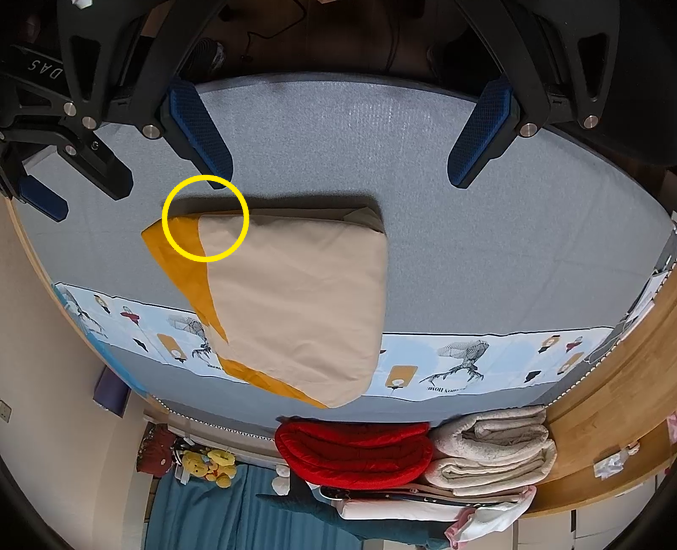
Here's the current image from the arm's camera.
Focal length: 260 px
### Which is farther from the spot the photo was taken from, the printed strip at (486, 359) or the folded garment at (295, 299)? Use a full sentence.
As for the printed strip at (486, 359) and the folded garment at (295, 299), the farther away is the printed strip.

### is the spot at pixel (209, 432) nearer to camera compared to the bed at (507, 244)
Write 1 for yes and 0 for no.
0

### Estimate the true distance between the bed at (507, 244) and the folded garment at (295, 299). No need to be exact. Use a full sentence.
As the crow flies, the bed at (507, 244) to the folded garment at (295, 299) is 30 cm.

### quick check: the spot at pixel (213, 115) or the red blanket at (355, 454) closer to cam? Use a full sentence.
Between the spot at pixel (213, 115) and the red blanket at (355, 454), the one more in the foreground is the spot at pixel (213, 115).

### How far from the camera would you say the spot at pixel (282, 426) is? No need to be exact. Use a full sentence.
The estimated depth of the spot at pixel (282, 426) from the camera is 82 cm.

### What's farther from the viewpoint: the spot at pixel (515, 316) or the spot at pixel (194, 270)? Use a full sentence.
In this photo, of the spot at pixel (515, 316) and the spot at pixel (194, 270), the more distant one is the spot at pixel (515, 316).

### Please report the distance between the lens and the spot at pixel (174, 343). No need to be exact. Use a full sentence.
The camera is separated from the spot at pixel (174, 343) by 57 cm.

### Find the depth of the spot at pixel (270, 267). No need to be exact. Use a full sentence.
As far as I can tell, the spot at pixel (270, 267) is 28 cm from the camera.

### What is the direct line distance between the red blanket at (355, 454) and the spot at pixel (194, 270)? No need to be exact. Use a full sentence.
The segment joining the red blanket at (355, 454) and the spot at pixel (194, 270) has a length of 82 cm.

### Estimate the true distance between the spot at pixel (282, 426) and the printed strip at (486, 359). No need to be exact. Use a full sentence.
As the crow flies, the spot at pixel (282, 426) to the printed strip at (486, 359) is 75 cm.

